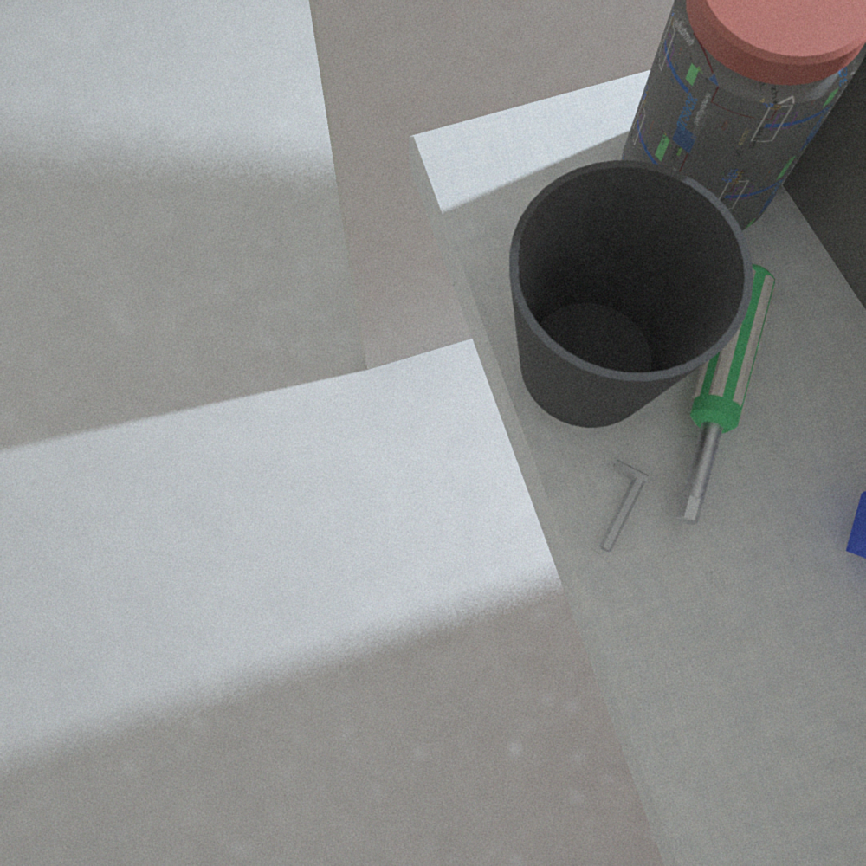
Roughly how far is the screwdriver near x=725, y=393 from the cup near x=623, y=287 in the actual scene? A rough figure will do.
6 cm.
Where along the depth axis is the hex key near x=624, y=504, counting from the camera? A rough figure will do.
42 cm.
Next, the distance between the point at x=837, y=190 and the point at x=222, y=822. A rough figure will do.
90 cm.
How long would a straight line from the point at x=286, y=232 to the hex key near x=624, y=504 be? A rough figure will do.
92 cm.
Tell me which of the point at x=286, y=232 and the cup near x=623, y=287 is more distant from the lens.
The point at x=286, y=232.
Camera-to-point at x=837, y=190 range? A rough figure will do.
43 cm.
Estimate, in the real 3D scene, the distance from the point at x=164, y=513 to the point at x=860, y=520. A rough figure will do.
88 cm.
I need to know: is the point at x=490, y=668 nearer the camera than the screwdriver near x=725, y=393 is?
Nope.
